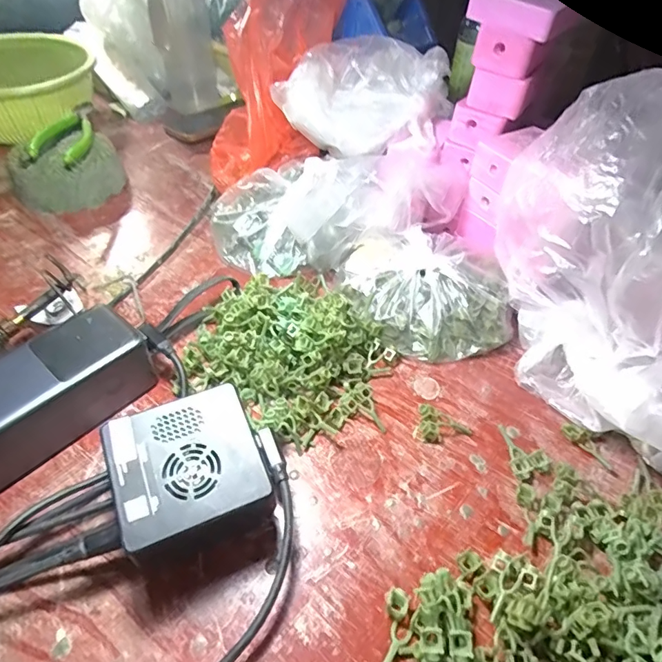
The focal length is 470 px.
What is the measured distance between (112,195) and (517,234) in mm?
410

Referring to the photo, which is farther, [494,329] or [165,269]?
[165,269]

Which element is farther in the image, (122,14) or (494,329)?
(122,14)

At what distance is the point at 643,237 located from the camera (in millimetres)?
257

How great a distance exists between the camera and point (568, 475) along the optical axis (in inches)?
11.77

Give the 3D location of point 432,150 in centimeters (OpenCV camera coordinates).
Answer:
(9.0, -16.0, 41.7)

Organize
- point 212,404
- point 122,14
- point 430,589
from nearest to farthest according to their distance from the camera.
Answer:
point 430,589, point 212,404, point 122,14

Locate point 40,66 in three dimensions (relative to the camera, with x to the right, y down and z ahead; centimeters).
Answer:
(-40.3, -36.7, 65.3)

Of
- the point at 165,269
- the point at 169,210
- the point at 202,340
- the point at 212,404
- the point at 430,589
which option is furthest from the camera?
the point at 169,210

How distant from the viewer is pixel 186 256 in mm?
453

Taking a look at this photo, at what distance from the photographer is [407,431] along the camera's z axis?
0.327 m

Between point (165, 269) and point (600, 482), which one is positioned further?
point (165, 269)

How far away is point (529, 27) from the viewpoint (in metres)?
0.342

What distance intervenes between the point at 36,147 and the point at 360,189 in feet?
1.093

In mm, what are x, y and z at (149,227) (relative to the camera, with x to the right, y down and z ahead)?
(-187, -107, 486)

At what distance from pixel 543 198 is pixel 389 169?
5.16 inches

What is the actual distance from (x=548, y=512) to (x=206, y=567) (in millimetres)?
200

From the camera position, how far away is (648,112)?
0.258 meters

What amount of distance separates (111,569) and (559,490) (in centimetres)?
26.6

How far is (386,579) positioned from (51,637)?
174mm

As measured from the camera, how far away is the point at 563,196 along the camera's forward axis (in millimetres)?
278

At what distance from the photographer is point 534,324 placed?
13.83 inches

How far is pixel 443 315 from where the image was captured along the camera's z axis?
36.8cm
